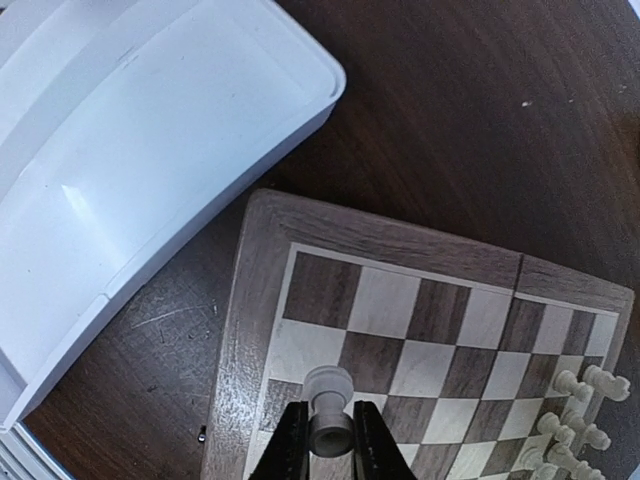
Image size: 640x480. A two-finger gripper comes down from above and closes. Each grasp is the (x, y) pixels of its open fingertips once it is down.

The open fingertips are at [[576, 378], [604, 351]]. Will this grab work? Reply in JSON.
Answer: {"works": false, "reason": "finger_hits_object"}

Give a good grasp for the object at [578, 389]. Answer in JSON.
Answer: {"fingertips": [[552, 393], [583, 373]]}

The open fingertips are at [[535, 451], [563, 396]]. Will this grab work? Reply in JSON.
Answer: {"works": true}

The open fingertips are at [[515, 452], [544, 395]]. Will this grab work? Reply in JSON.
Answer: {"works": false, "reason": "misses"}

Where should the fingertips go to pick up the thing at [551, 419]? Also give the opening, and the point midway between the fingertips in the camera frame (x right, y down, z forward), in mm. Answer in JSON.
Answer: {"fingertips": [[534, 449], [564, 399]], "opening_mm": 39, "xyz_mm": [150, 125, 168]}

